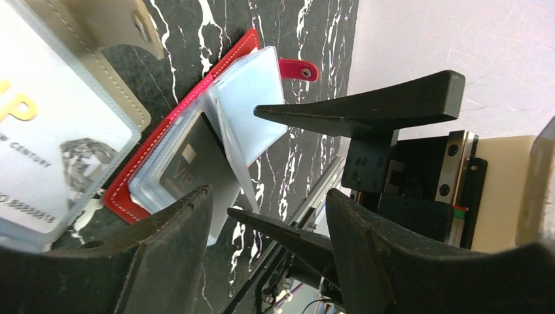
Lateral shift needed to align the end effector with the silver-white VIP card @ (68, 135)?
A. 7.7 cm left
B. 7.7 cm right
A
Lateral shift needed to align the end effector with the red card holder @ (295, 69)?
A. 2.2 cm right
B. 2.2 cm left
A
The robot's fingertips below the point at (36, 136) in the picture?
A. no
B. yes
B
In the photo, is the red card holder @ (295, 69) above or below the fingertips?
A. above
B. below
A
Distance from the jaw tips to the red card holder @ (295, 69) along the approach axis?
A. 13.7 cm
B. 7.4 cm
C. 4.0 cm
A
